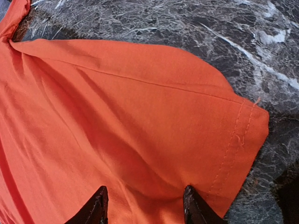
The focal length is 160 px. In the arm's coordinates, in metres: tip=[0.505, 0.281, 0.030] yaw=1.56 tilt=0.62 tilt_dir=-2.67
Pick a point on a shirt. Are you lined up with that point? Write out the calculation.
Shirt: pixel (117, 117)
Spot straight below the gripper: (149, 188)
Offset right in the picture ~ -0.023 m
Offset up in the picture ~ 0.050 m
Picture right, in the arm's axes = (cos(yaw), sin(yaw)) = (cos(1.56), sin(1.56)) = (0.011, 1.000)
Picture up, in the arm's axes = (-sin(yaw), cos(yaw)) = (-1.000, 0.011)
Move = offset right * picture right + offset up * picture up = -0.023 * (0.011, 1.000) + 0.050 * (-1.000, 0.011) = (-0.050, -0.022) m
Goal = tip + move = (0.505, 0.281) + (-0.050, -0.022) = (0.455, 0.259) m
Length of the move = sqrt((-0.050)**2 + (-0.022)**2) = 0.055 m
Lined up (within 0.02 m)? 0.055 >= 0.02, so no
